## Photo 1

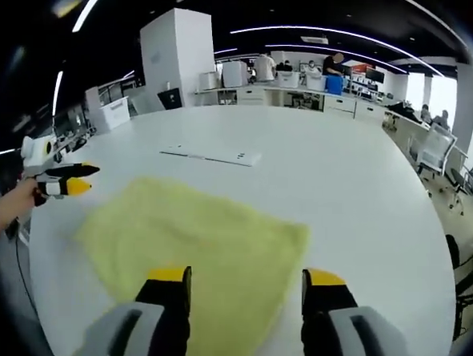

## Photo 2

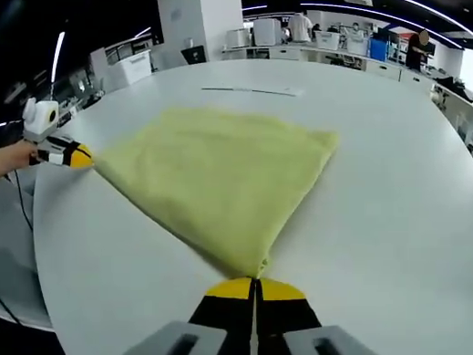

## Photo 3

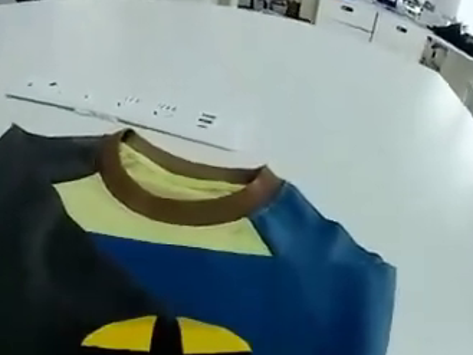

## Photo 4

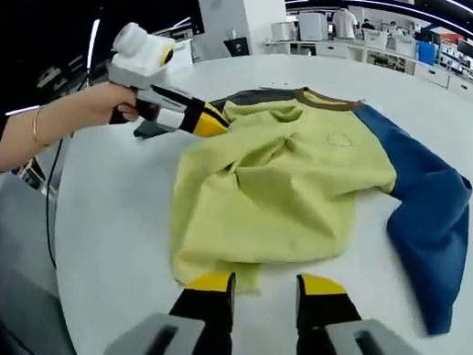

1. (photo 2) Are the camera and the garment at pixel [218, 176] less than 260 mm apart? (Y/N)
Y.
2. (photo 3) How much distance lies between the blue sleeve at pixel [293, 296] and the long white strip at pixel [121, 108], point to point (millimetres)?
240 mm.
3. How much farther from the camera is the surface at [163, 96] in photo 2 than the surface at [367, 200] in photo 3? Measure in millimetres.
318 mm.
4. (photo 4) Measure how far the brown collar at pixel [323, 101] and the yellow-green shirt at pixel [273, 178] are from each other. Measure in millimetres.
251 mm.
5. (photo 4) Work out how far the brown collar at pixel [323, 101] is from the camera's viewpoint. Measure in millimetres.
317 mm.
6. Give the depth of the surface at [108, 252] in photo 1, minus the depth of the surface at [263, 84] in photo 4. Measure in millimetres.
-277 mm.
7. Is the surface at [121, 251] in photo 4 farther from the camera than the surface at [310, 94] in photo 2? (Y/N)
N.
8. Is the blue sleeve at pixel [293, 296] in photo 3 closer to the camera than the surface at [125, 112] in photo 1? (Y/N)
Y.
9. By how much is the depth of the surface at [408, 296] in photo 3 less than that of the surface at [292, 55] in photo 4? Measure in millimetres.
673 mm.
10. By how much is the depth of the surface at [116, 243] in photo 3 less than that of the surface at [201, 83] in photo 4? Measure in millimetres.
464 mm.
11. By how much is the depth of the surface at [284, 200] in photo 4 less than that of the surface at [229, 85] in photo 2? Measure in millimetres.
366 mm.
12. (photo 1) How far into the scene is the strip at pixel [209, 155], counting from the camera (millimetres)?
400 mm.
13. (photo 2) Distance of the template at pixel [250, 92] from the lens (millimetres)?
435 mm.
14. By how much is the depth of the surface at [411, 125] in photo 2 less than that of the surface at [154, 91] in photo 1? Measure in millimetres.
2275 mm.
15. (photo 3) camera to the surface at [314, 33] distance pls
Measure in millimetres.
639 mm.
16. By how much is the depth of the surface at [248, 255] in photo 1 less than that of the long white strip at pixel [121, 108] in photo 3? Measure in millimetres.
112 mm.
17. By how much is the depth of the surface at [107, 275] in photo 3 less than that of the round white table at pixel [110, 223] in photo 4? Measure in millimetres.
50 mm.
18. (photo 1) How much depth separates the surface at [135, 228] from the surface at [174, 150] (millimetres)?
233 mm.
